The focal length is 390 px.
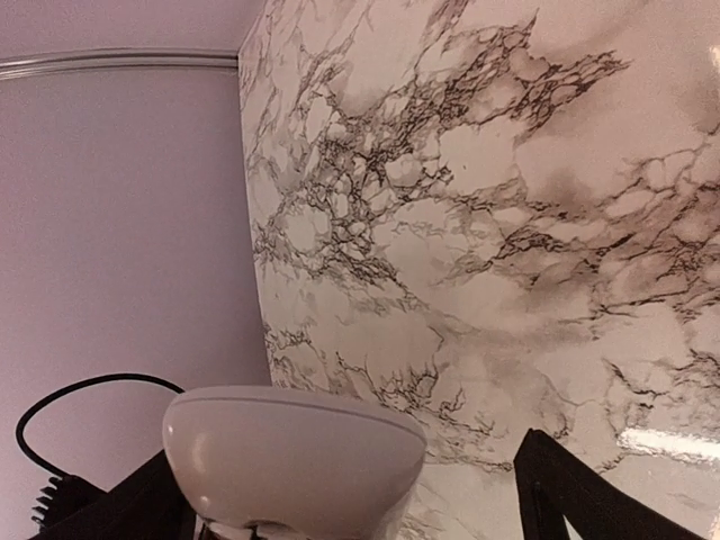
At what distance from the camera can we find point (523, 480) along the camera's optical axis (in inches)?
3.50

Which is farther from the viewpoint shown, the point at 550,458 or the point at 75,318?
the point at 75,318

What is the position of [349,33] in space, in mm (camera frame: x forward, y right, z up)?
(296, -2, 204)

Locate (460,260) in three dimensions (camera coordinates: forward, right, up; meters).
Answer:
(0.227, 0.065, 0.004)

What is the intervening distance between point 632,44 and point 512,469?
234 millimetres

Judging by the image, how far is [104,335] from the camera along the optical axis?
0.530 metres

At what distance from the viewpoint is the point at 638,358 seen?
134 millimetres

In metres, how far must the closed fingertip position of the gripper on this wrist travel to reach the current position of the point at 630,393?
0.131

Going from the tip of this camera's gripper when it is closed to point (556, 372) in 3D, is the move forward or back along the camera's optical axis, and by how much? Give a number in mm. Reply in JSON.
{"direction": "forward", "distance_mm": 80}

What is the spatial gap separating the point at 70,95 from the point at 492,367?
743 mm

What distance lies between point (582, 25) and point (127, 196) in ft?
2.114

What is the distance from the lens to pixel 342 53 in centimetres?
31.0

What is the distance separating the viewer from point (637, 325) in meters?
0.135

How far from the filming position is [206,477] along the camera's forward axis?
64mm

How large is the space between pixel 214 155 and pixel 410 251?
1.666 ft

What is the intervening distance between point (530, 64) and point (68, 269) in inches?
25.67

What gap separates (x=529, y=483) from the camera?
0.278 ft

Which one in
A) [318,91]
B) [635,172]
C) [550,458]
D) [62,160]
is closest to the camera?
[550,458]

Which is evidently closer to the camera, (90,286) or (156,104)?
(90,286)

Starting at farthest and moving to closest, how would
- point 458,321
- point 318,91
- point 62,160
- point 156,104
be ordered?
point 156,104 → point 62,160 → point 318,91 → point 458,321

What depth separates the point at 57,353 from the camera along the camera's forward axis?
48.8cm

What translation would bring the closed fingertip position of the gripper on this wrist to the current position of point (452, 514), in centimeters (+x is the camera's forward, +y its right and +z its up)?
(15.4, 7.5, -13.8)

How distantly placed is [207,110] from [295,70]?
32.5 centimetres

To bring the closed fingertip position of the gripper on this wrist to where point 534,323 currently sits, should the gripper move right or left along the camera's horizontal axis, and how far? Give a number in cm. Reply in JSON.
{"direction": "right", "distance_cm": 9.2}

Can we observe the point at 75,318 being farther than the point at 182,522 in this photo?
Yes

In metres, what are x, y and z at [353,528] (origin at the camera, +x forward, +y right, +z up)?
(0.066, 0.000, -0.053)

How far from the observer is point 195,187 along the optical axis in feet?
2.047
